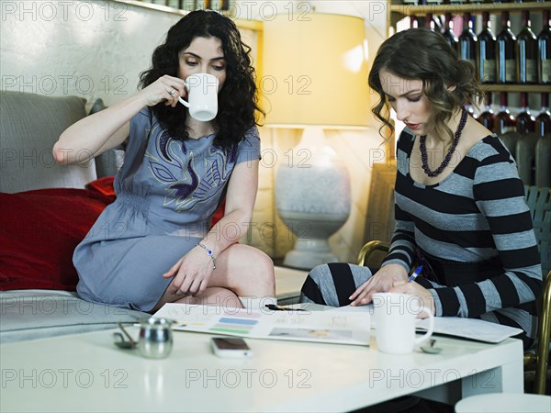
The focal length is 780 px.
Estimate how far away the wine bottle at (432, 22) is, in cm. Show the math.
Opposite edges: (430, 13), (431, 30)
True size ≈ 8.1 cm
Size in pixels = √((431 − 430)² + (30 − 13)²) = 17 px
Distance = focal length × true size / size in pixels = 780 × 8.1 / 17 = 371.6 cm
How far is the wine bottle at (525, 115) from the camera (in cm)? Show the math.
Opposite edges: (521, 92), (530, 132)
True size ≈ 18.7 cm
Size in pixels = √((530 − 521)² + (132 − 92)²) = 41 px
Distance = focal length × true size / size in pixels = 780 × 18.7 / 41 = 355.8 cm
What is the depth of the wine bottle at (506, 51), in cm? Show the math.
Opposite edges: (505, 11), (507, 83)
True size ≈ 32.4 cm
Size in pixels = √((507 − 505)² + (83 − 11)²) = 72 px
Distance = focal length × true size / size in pixels = 780 × 32.4 / 72 = 351.0 cm
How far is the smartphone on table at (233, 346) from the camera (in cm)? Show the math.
Opposite edges: (211, 347), (250, 347)
True size ≈ 6.5 cm
Size in pixels = 250 − 211 = 39 px
Distance = focal length × true size / size in pixels = 780 × 6.5 / 39 = 130.0 cm
